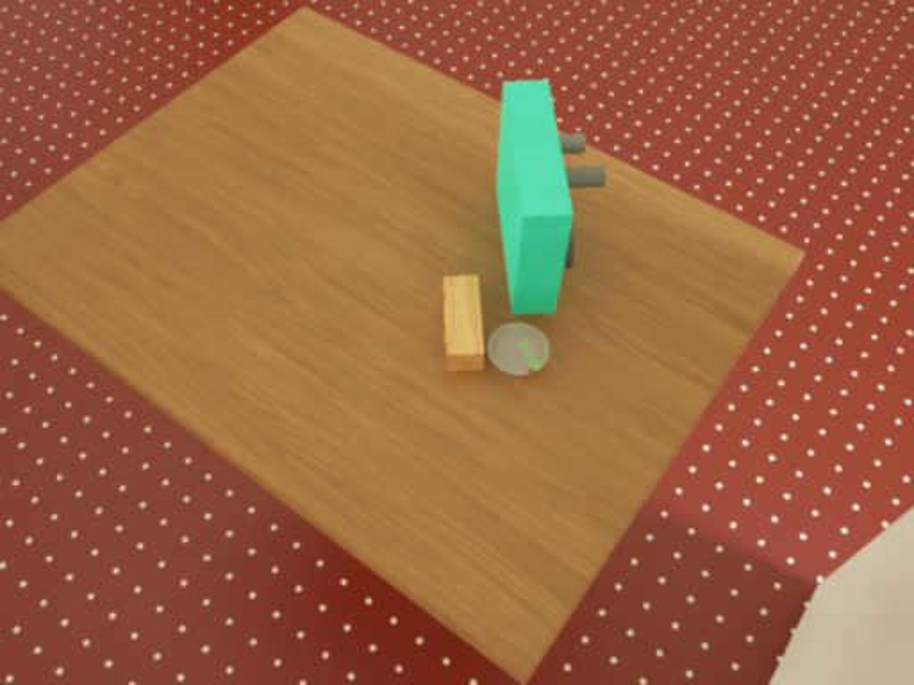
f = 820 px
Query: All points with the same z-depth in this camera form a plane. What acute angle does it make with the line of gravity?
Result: roughly 56°
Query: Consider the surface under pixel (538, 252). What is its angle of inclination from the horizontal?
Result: roughly 90°
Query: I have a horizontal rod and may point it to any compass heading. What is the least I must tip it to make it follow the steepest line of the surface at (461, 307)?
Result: roughly 0°
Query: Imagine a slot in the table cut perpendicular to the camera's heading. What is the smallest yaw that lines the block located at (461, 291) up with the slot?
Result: roughly 87°
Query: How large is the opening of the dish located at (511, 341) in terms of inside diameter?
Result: roughly 5 centimeters
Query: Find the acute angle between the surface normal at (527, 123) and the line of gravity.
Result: roughly 0°
